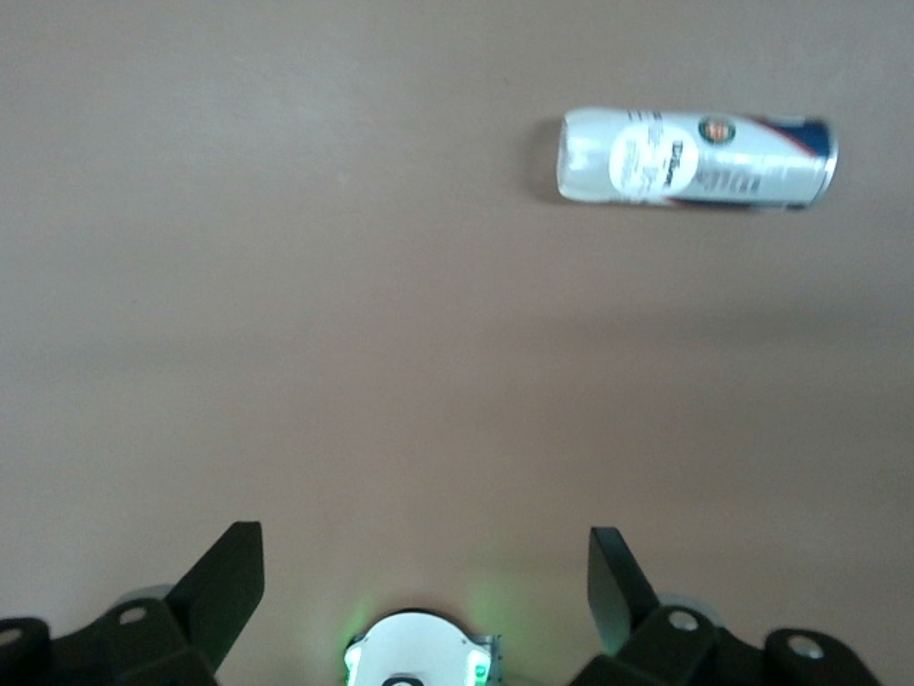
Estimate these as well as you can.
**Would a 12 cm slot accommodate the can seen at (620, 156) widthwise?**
Yes.

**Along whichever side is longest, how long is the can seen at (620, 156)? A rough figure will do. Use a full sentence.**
Tip to tip, the can seen at (620, 156) measures about 22 cm.

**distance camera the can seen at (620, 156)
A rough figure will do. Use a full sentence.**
The depth of the can seen at (620, 156) is 44 cm.

